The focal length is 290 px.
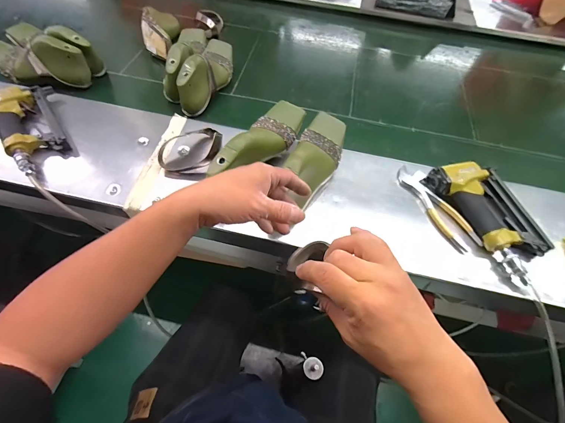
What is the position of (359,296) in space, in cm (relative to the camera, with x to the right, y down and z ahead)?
(6.1, 6.8, 23.6)

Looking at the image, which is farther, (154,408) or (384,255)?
(154,408)

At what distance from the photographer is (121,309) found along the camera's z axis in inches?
12.31

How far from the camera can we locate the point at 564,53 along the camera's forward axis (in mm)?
1150

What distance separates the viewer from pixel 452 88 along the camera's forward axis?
0.848 m

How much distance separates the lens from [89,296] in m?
0.281

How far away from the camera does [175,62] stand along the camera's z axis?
0.647 m

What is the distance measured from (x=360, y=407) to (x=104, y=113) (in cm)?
80.9

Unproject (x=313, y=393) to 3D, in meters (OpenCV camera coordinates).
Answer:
(0.060, 0.355, 0.575)

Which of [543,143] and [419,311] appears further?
[543,143]

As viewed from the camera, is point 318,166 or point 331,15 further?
point 331,15

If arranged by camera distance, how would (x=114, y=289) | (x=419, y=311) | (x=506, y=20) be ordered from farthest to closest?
(x=506, y=20), (x=114, y=289), (x=419, y=311)

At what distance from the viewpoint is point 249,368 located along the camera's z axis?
103.7 cm

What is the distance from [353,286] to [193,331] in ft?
1.483

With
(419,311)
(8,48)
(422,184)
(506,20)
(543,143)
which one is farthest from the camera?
(543,143)

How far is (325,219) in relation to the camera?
548 millimetres

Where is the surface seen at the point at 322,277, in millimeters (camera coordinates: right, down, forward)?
(34, 57, 253)

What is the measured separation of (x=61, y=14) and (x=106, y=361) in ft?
4.021

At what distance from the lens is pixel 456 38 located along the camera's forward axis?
3.639 ft

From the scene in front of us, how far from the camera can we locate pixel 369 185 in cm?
56.8

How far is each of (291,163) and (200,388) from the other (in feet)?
1.409

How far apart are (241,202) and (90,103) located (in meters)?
0.577

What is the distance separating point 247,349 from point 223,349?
1.743 ft
